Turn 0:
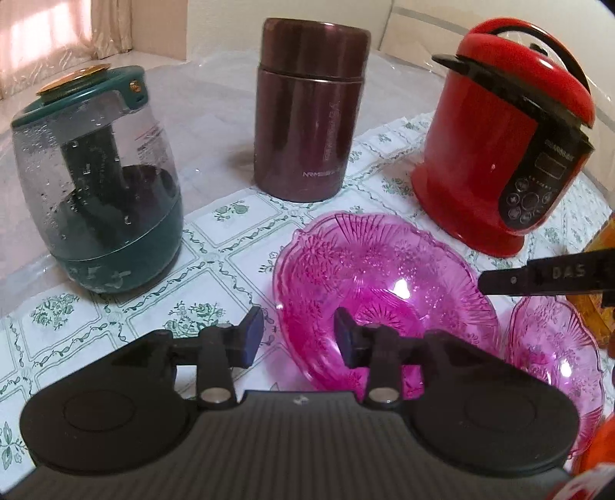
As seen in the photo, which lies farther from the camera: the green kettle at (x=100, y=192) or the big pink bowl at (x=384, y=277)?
big pink bowl
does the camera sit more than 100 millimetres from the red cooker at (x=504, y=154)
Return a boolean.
True
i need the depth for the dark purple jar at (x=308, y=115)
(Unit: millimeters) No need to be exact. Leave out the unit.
261
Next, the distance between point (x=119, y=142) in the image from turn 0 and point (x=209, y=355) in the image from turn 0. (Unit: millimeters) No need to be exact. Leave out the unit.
138
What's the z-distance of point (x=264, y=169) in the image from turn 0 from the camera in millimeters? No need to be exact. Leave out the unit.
311
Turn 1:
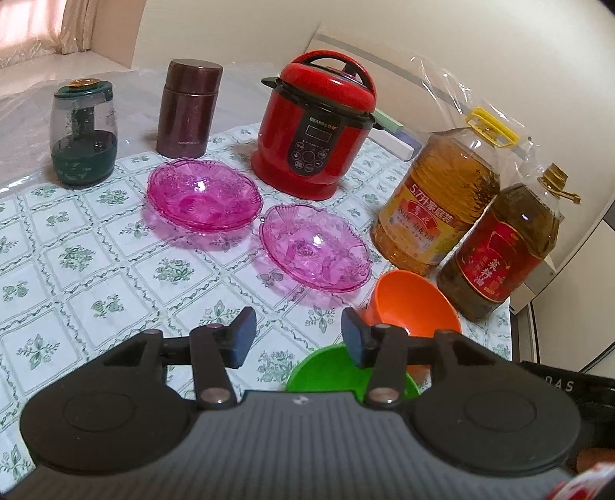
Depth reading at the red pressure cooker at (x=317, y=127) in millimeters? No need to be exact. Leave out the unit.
476
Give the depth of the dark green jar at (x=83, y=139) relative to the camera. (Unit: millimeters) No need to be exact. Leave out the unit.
321
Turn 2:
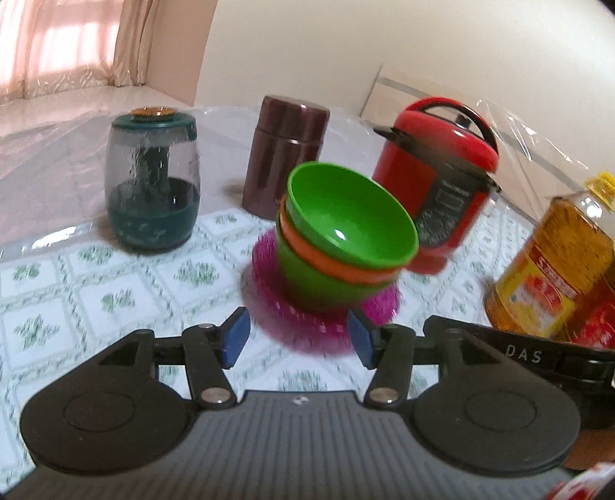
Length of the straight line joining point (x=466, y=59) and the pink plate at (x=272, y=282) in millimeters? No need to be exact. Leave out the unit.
1905
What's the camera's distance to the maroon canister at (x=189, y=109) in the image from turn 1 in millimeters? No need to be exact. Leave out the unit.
477
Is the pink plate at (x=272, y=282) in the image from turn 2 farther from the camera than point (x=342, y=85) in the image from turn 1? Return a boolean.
False
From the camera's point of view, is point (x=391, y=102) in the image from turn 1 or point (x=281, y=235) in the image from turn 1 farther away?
point (x=391, y=102) in the image from turn 1
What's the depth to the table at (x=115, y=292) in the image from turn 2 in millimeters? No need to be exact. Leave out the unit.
259
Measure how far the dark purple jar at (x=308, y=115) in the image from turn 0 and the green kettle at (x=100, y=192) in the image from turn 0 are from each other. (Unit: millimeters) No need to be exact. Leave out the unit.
199
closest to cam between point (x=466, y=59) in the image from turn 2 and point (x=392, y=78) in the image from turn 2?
point (x=466, y=59) in the image from turn 2
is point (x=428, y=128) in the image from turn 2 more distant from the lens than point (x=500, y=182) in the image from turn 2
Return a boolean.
False
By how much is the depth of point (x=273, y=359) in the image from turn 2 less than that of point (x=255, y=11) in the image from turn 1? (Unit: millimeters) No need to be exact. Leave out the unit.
903
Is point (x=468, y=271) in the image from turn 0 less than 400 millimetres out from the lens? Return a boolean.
True
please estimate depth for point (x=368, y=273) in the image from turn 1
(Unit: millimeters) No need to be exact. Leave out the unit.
422
